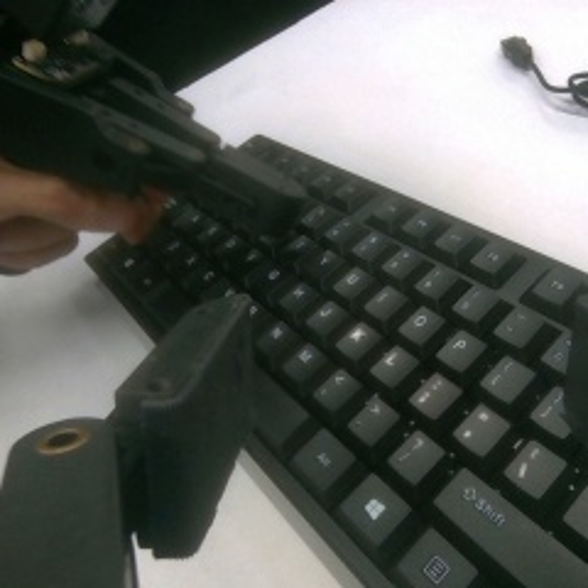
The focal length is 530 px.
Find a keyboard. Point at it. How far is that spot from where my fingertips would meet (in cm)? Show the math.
Where the fingertips would meet: at (403, 325), depth ≈ 11.2 cm
Keyboard: at (415, 444), depth ≈ 16.4 cm
Forward = object depth - fingertip depth = 16.4 - 11.2 = 5.2 cm
Right of the fingertips ≈ 0.8 cm
Down from the fingertips ≈ 4.0 cm
Straight-line distance = √(forward² + right² + down²) = √(5.2² + 0.8² + 4.0²) = 6.6 cm
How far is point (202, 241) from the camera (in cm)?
26.5
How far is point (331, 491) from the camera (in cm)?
16.2
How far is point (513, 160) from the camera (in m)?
0.28
